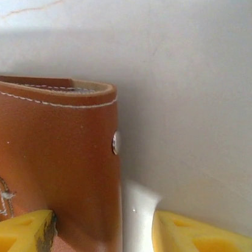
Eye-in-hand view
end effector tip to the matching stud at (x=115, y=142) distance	38mm
